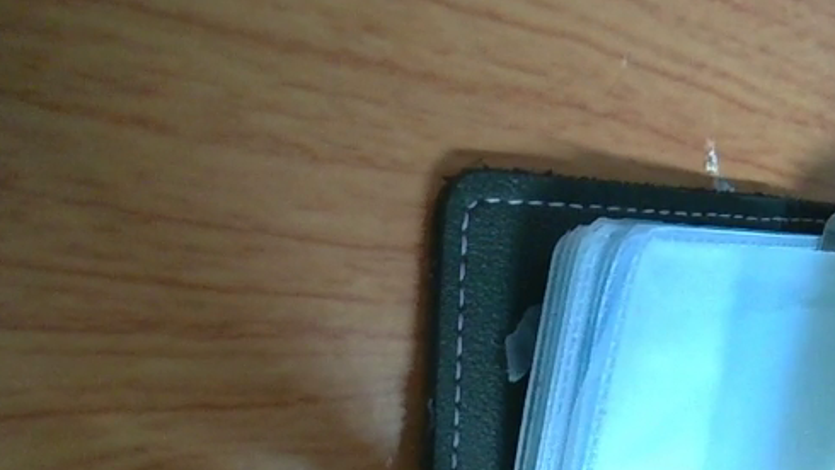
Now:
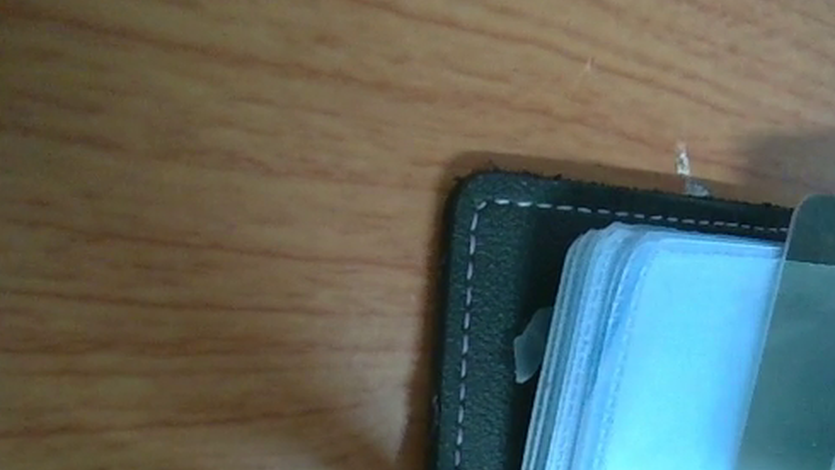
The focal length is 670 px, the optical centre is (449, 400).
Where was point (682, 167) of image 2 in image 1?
[710, 165]
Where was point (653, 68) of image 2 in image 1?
[686, 66]
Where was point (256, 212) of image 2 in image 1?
[299, 197]
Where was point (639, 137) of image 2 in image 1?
[670, 133]
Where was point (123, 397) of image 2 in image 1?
[164, 378]
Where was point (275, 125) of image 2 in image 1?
[320, 111]
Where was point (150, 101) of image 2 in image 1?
[201, 84]
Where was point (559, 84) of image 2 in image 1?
[595, 79]
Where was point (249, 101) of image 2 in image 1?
[297, 87]
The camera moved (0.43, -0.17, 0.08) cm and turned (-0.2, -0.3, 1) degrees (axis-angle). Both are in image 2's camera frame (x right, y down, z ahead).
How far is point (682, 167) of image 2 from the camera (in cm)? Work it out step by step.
Match in image 1: (710, 165)
Lens distortion: small
Without the rotation = (710, 165) rotated by (0.2, 0.3, -1) degrees = (710, 157)
Parallax in x = 710 - 682 = 28 px
Pixels from centre = 710 - 449 = 261 px
Depth = (focal length * move right - pixels from centre * move ahead) / parallax = (670 * 0.43 - 261 * 0.08) / 28 = (288.1 - 20.88) / 28 = 267.22 / 28 = 9.5 cm
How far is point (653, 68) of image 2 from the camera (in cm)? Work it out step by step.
Match in image 1: (686, 66)
Lens distortion: small
Without the rotation = (686, 66) rotated by (0.2, 0.3, -1) degrees = (684, 58)
Parallax in x = 684 - 653 = 31 px
Pixels from centre = 684 - 449 = 235 px
Depth = (focal length * move right - pixels from centre * move ahead) / parallax = (670 * 0.43 - 235 * 0.08) / 31 = (288.1 - 18.8) / 31 = 269.3 / 31 = 8.7 cm
